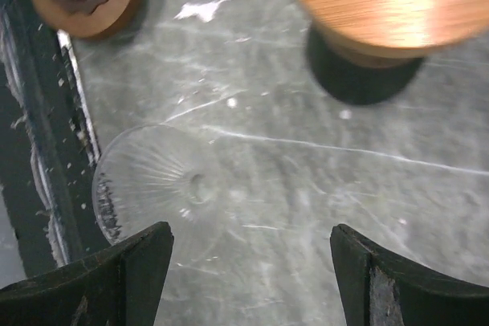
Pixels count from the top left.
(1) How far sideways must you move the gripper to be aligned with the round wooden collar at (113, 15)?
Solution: left: 0.118 meters
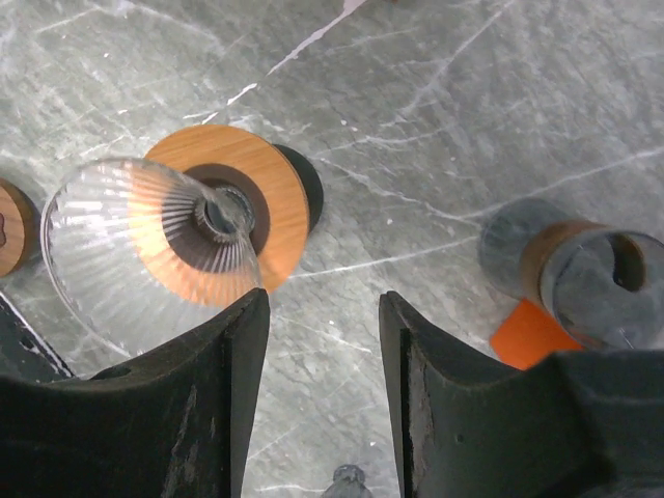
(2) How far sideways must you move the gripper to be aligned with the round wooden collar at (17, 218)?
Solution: left: 0.278 meters
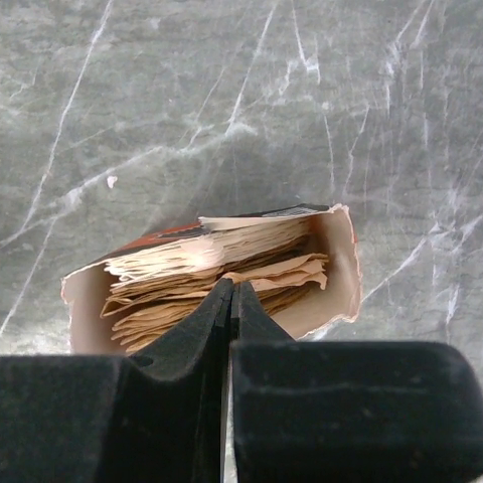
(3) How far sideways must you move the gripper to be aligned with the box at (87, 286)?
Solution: left: 0.077 meters
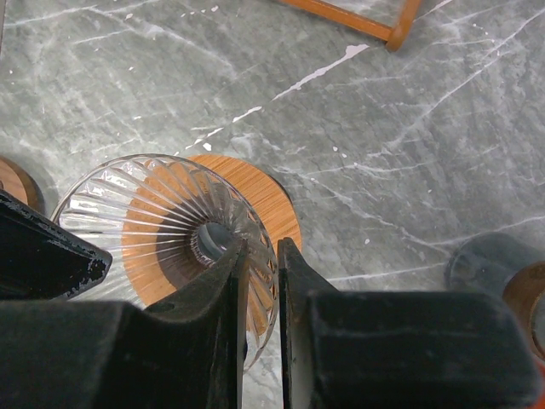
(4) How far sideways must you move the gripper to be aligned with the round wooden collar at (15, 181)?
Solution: left: 0.241 meters
